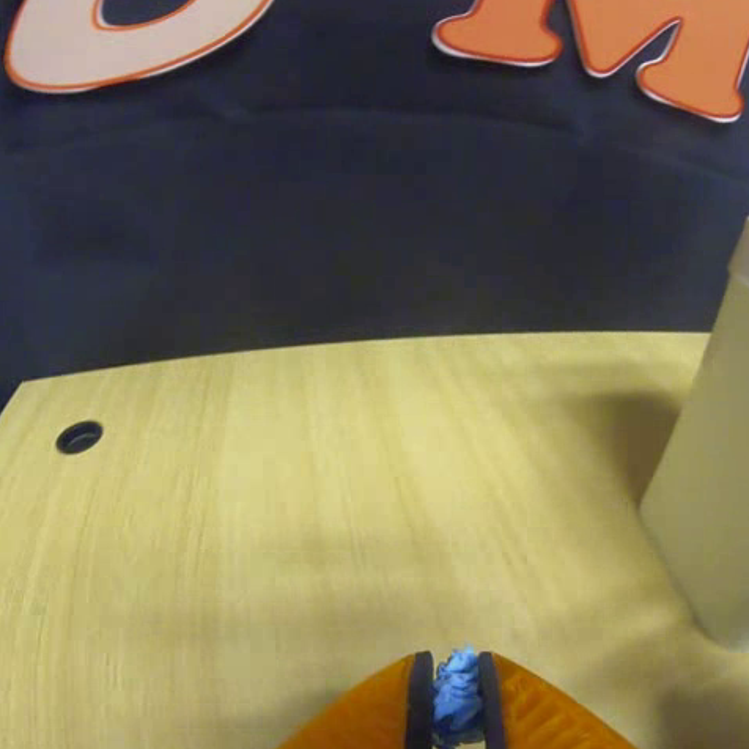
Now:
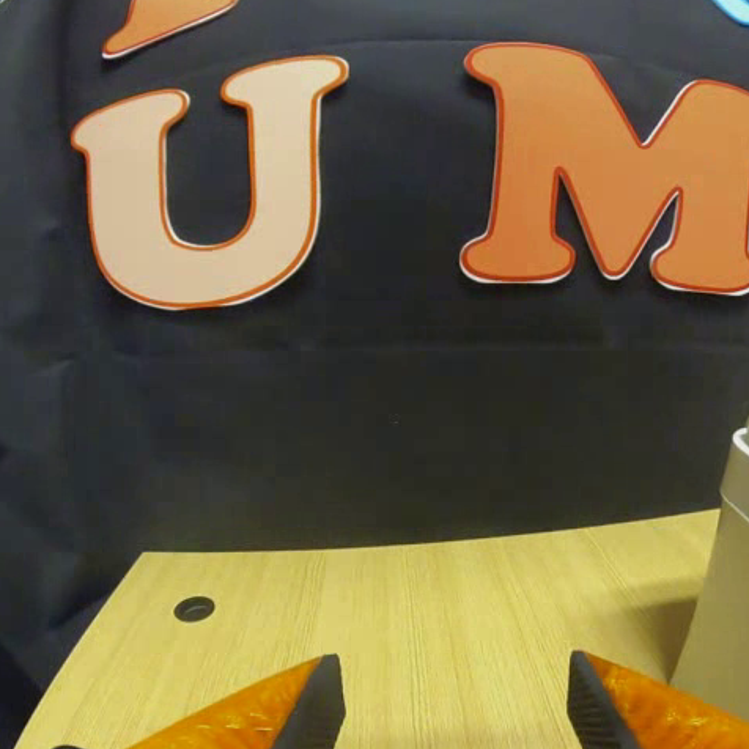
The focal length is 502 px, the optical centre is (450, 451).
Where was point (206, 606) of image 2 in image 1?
[93, 432]
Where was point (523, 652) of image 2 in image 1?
[471, 460]
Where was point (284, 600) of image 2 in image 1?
[183, 413]
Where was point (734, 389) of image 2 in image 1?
[702, 208]
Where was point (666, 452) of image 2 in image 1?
[618, 268]
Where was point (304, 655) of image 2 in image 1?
[211, 480]
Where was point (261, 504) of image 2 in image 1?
[159, 305]
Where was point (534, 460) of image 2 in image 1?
[479, 256]
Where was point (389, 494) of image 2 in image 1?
[310, 288]
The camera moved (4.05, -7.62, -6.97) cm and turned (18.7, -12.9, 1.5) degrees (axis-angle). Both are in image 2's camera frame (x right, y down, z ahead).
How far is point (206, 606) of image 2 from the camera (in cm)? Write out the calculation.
In image 1: (93, 432)
Lens distortion: too large to triangulate
Depth ≈ 51.6 cm
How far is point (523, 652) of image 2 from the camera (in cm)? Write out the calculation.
In image 1: (471, 460)
Lens distortion: too large to triangulate
Depth ≈ 46.4 cm
